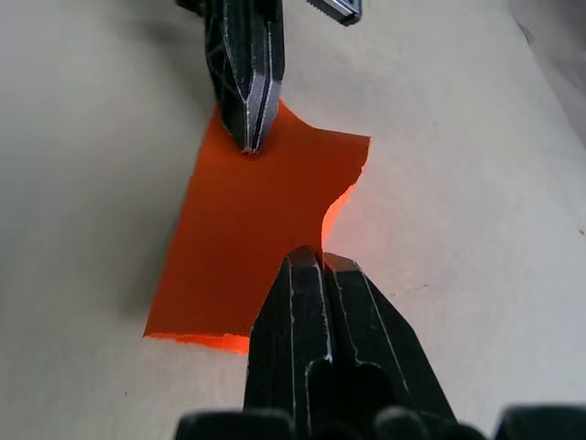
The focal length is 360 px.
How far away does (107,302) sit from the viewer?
0.10m

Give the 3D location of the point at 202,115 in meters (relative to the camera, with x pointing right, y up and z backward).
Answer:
(-0.037, 0.042, -0.148)

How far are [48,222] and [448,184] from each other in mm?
172

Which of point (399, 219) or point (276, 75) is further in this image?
point (399, 219)

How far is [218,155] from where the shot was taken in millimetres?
138

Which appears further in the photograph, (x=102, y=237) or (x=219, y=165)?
(x=219, y=165)

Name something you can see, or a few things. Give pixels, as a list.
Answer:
- sheet [242, 229]

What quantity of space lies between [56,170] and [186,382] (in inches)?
3.08

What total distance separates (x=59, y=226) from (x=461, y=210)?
169 millimetres

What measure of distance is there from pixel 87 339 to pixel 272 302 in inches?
2.36

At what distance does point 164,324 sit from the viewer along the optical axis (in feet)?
0.34

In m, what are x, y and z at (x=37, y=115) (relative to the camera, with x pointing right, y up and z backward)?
(-0.087, 0.035, -0.120)

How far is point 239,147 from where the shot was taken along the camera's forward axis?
139 mm

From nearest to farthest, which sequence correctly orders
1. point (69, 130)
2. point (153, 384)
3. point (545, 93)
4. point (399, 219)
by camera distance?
point (153, 384)
point (69, 130)
point (399, 219)
point (545, 93)

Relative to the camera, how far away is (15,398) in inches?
3.37

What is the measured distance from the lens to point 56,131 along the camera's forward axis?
0.12 m

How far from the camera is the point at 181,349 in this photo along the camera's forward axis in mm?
104

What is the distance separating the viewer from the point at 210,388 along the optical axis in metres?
0.10
